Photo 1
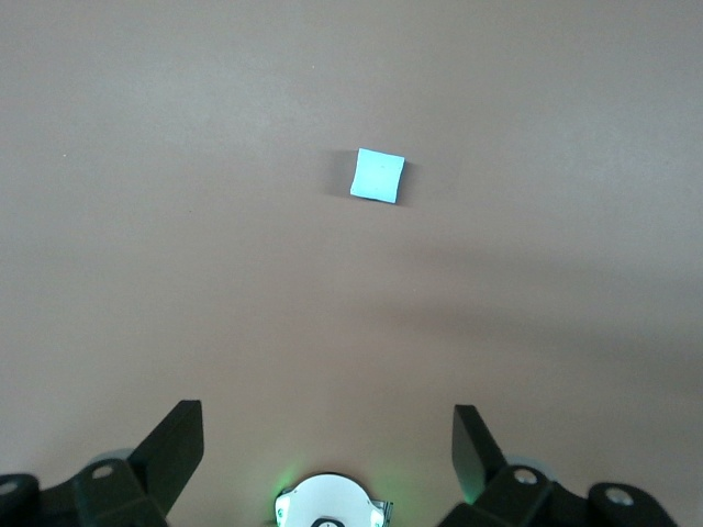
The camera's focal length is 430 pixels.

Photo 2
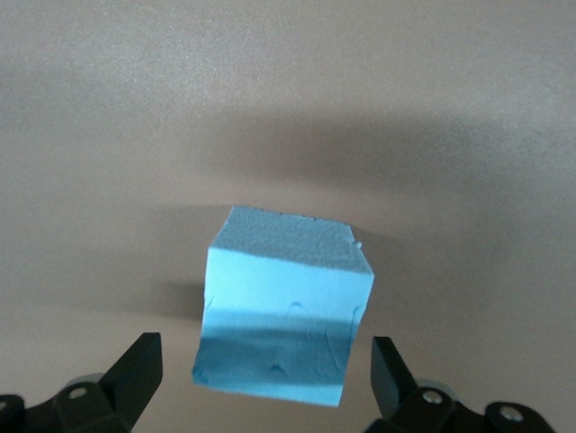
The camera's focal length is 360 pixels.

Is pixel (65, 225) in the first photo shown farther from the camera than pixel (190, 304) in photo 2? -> Yes
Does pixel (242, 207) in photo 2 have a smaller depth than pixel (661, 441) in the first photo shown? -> Yes
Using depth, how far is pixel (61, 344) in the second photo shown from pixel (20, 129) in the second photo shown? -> 12.0 cm
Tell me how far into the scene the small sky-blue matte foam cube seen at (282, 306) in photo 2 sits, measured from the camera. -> 13.2 cm
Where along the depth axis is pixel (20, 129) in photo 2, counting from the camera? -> 16.8 cm
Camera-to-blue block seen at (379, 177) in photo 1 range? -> 55.3 cm
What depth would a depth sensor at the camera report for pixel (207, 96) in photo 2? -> 16.3 cm
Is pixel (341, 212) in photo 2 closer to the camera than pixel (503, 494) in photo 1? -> No
